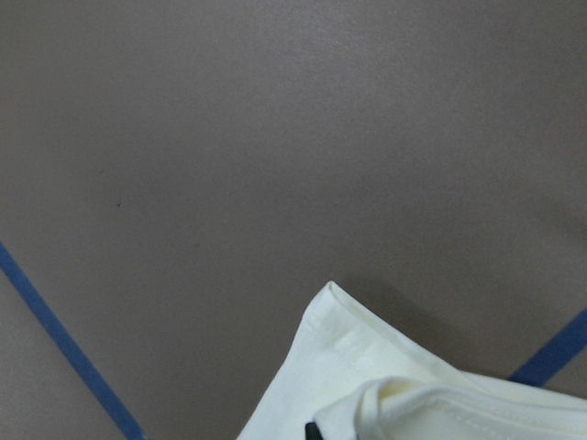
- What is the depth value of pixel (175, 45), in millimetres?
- 221 millimeters.
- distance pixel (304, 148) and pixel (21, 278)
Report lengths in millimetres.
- 177 millimeters.
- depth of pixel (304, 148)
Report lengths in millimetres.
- 197 millimeters.
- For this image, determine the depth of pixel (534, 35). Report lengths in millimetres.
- 171 millimeters.
